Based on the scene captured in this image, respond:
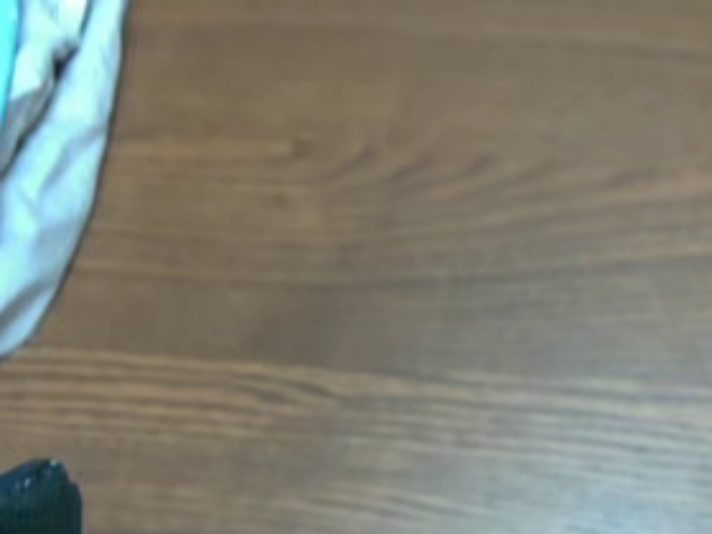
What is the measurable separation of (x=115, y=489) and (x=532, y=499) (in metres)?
0.162

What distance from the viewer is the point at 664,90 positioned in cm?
43.3

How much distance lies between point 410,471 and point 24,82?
0.236 meters

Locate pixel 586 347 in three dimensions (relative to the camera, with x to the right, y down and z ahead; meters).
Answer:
(0.102, 0.035, 0.357)

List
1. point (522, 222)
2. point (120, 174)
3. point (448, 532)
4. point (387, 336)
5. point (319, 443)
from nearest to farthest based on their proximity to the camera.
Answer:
point (448, 532) < point (319, 443) < point (387, 336) < point (522, 222) < point (120, 174)

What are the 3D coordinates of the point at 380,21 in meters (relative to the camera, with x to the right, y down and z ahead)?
(0.015, -0.141, 0.470)

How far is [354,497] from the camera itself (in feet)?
1.087

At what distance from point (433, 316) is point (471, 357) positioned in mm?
26

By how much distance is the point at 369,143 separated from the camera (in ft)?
1.391

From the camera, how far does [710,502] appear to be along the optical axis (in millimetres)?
319

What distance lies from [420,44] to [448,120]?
0.190 feet

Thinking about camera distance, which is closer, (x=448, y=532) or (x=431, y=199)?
(x=448, y=532)

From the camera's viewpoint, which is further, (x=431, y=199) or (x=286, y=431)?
(x=431, y=199)

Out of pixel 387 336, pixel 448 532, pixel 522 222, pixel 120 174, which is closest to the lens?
pixel 448 532

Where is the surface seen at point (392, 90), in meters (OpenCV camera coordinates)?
(0.021, -0.095, 0.442)

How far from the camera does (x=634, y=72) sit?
441 millimetres

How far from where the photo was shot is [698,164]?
406 millimetres

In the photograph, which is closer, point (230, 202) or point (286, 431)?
point (286, 431)

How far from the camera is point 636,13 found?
0.466 m

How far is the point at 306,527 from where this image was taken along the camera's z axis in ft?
1.072

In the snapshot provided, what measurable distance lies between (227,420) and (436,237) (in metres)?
0.124

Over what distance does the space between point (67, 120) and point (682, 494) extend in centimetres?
32.0

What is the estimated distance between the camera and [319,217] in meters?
0.401
